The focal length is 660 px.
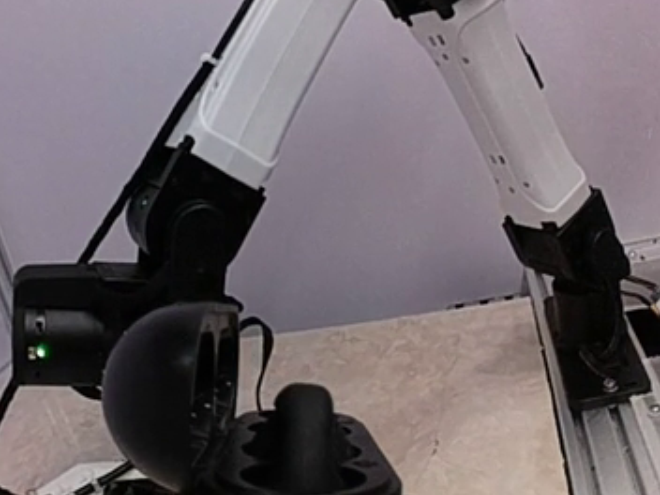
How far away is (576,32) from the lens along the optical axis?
68.2cm

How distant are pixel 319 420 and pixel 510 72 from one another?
1.355 ft

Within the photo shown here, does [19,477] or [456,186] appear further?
[456,186]

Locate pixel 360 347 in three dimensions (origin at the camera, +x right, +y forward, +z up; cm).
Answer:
(3.3, 70.1, -10.7)

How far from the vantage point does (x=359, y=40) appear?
0.728m

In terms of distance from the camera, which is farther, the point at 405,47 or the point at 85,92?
the point at 85,92

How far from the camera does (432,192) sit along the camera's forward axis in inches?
30.49

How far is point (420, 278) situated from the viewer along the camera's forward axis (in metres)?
0.814

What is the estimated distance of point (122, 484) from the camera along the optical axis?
33.2 centimetres

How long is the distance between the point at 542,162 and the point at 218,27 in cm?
44.7

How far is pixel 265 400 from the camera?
2.089 feet

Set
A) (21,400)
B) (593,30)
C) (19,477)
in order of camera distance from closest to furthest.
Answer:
(19,477) → (593,30) → (21,400)

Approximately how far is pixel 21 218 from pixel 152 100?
0.286 m

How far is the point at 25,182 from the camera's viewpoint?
87.2 centimetres

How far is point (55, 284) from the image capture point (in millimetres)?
341

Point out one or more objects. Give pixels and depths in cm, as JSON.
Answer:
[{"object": "dark knob", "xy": [304, 422], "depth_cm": 7.9}]

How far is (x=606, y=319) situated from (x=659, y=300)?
101mm

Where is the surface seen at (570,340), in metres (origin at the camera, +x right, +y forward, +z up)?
(0.214, 0.561, -0.084)
